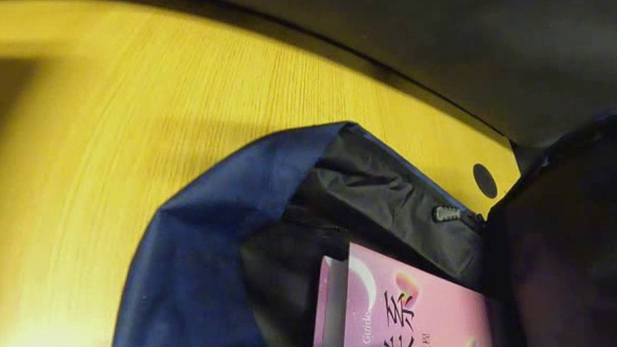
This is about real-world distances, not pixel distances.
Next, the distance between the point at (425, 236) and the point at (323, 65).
24cm.

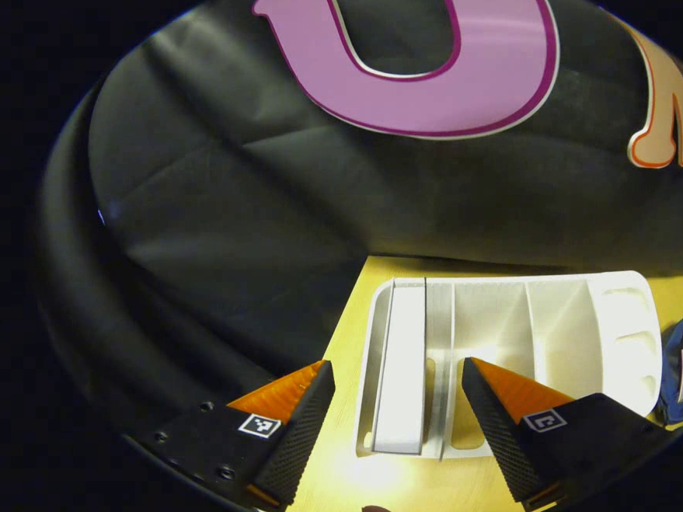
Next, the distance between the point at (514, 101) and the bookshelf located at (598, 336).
28cm.

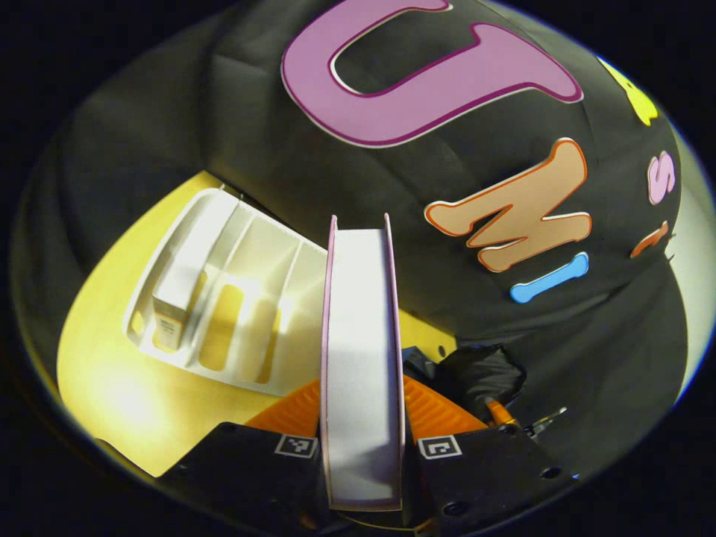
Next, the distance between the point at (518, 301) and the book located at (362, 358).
70cm.

